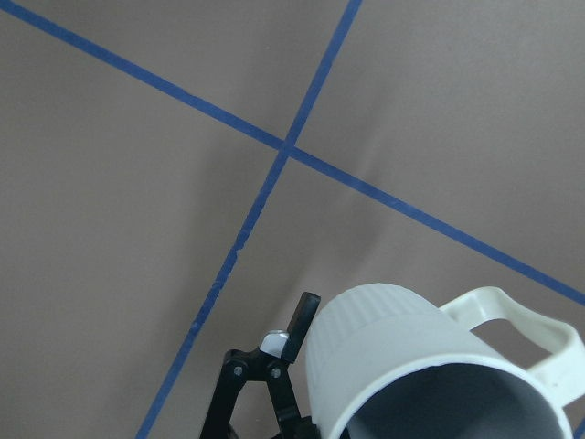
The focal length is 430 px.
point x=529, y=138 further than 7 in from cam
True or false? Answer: True.
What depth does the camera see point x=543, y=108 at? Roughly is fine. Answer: 15 in.
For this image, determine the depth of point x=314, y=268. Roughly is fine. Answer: 15 in.
